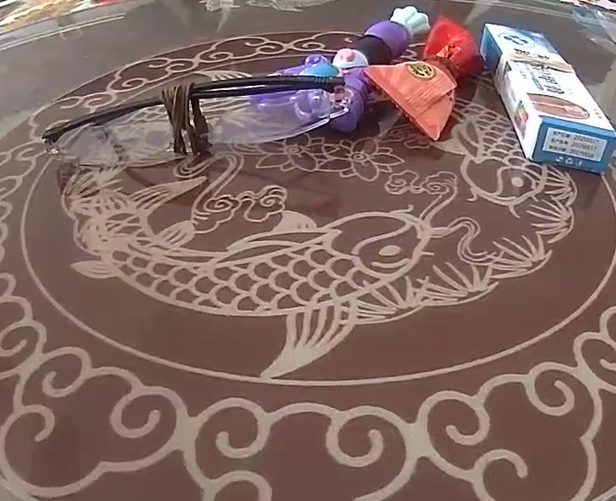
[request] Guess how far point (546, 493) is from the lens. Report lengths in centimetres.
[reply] approximately 11 centimetres
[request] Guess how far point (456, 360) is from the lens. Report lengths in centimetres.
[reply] approximately 14 centimetres
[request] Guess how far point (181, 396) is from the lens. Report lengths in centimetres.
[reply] approximately 13 centimetres
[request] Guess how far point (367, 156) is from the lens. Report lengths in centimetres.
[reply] approximately 22 centimetres
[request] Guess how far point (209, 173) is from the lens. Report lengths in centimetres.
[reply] approximately 21 centimetres
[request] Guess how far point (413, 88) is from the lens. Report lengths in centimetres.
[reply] approximately 23 centimetres
